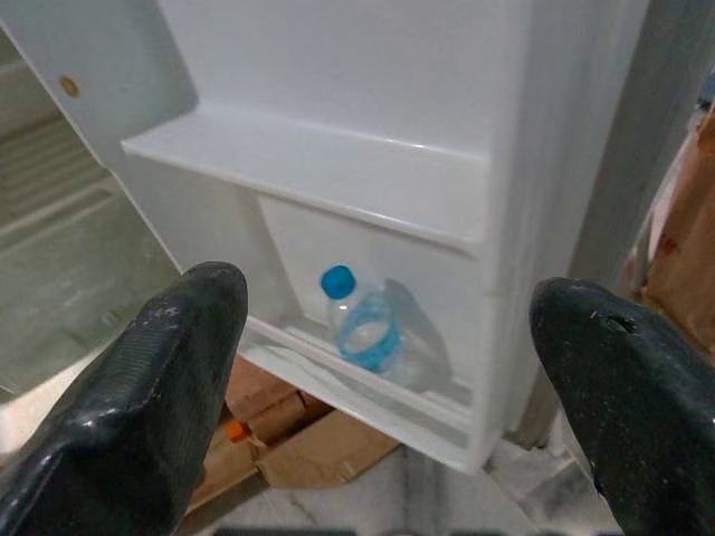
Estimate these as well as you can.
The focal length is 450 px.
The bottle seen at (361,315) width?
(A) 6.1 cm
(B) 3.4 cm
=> (A) 6.1 cm
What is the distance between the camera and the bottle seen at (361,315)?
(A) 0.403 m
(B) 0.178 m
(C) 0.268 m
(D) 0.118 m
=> (A) 0.403 m
